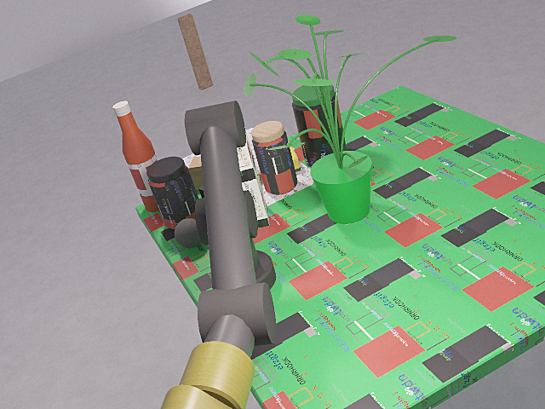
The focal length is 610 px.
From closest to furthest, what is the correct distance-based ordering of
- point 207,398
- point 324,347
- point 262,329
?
point 207,398, point 262,329, point 324,347

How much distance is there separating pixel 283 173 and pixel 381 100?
39.7cm

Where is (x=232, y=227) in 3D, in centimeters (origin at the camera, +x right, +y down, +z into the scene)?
(-5.1, 3.0, 79.1)

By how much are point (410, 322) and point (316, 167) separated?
0.329 meters

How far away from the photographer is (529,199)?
3.346 ft

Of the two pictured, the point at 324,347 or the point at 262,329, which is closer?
the point at 262,329

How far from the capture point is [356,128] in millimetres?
1351

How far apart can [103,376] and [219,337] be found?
1.455 meters

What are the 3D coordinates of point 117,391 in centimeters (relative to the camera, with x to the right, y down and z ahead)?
(-48.7, 58.9, 191.0)

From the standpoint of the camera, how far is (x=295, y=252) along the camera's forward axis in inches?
40.95

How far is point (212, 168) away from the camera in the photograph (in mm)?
863

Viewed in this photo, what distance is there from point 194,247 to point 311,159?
302 millimetres

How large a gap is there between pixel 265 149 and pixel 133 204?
72.56 inches

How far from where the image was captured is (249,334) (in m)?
0.695

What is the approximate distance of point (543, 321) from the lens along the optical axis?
81.1 centimetres

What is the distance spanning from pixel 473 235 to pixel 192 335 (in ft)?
4.196

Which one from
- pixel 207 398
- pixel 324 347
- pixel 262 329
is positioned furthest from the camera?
pixel 324 347

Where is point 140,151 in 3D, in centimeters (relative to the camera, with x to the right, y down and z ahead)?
(-25.5, -10.3, 117.6)

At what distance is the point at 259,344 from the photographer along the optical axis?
71.8 cm

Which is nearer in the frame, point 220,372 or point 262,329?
point 220,372

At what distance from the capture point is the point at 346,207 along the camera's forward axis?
1.046m

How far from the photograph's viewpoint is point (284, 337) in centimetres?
88.4

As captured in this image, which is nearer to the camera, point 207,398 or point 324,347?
point 207,398
